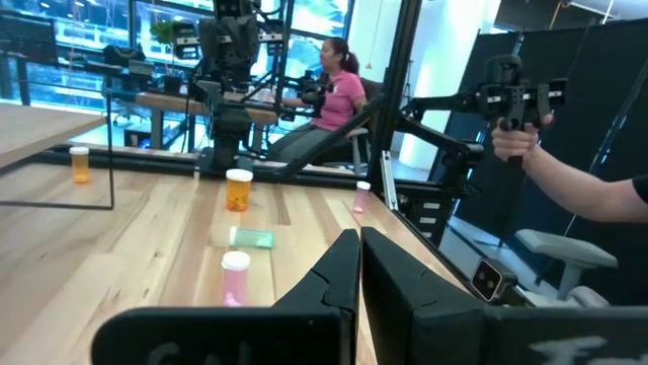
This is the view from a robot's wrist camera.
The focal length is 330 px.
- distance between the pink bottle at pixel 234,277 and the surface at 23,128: 0.27 metres
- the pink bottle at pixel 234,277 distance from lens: 0.33 metres
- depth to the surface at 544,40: 2.52 metres
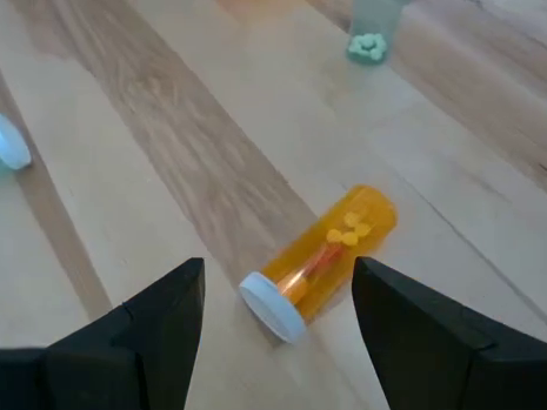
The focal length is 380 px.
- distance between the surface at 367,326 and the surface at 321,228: 0.06 metres
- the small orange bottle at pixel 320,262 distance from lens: 0.14 metres
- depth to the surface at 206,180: 0.18 metres
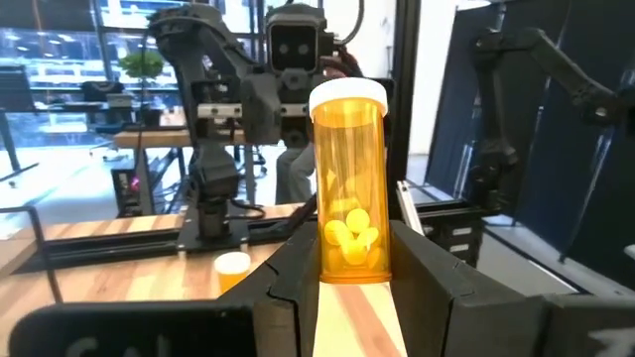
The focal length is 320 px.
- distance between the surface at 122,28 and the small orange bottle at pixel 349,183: 4.39 metres
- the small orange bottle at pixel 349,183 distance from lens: 0.09 metres
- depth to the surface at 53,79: 3.32 metres
